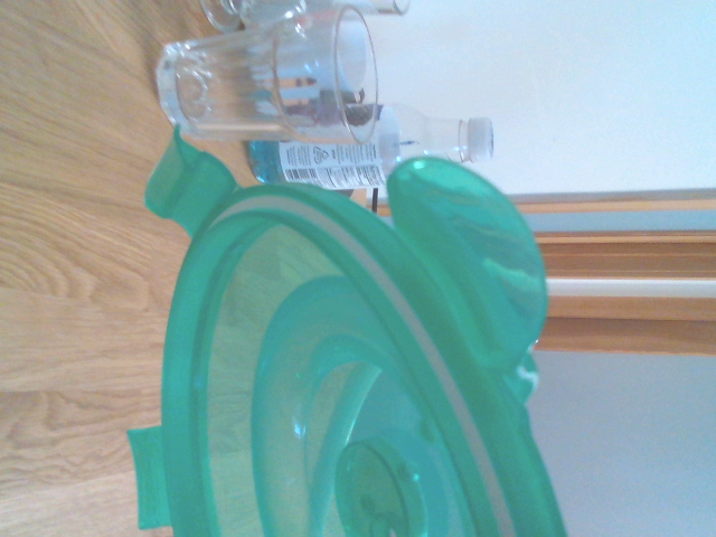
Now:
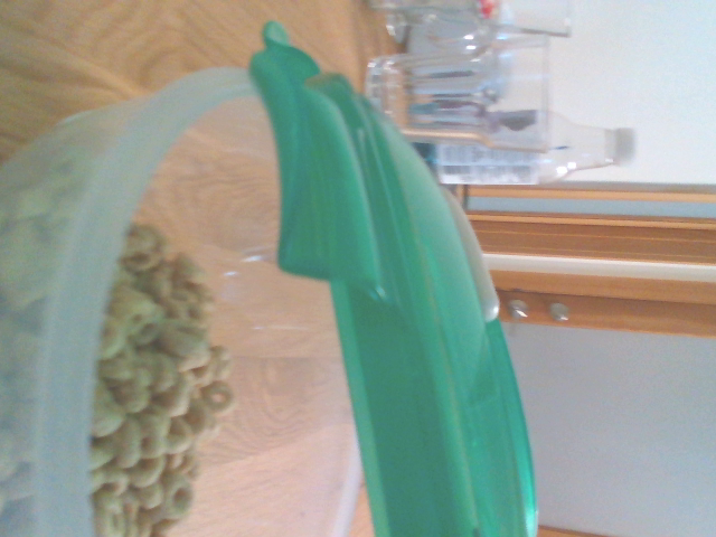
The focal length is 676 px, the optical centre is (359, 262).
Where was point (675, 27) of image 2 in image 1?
[571, 19]
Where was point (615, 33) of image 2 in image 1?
[510, 28]
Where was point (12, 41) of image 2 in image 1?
out of view
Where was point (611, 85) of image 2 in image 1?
[516, 86]
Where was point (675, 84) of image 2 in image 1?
[581, 81]
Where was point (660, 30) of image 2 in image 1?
[556, 23]
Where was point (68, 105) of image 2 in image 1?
out of view
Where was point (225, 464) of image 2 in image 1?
out of view
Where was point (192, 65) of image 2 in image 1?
out of view
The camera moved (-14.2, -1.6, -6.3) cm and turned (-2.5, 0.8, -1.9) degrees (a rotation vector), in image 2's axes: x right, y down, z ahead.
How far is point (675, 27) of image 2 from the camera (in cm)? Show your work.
Same point in image 1: (571, 19)
Lens distortion: small
Without the rotation = (571, 19) rotated by (2.5, -0.8, 1.9) degrees = (573, -7)
Parallax in x = 573 - 675 = -102 px
Pixels from centre = 573 - 359 = 214 px
Depth = (focal length · move right - pixels from centre · move ahead) / parallax = (676 · (-14.2) - 214 · (-6.3)) / (-102) = (-9599.2 - (-1348.2)) / (-102) = -8251 / (-102) = 80.9 cm
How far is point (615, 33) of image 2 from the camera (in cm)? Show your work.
Same point in image 1: (510, 28)
Lens distortion: small
Without the rotation = (510, 28) rotated by (2.5, -0.8, 1.9) degrees = (511, 0)
Parallax in x = 511 - 615 = -104 px
Pixels from centre = 511 - 359 = 152 px
Depth = (focal length · move right - pixels from centre · move ahead) / parallax = (676 · (-14.2) - 152 · (-6.3)) / (-104) = (-9599.2 - (-957.6)) / (-104) = -8641.6 / (-104) = 83.1 cm
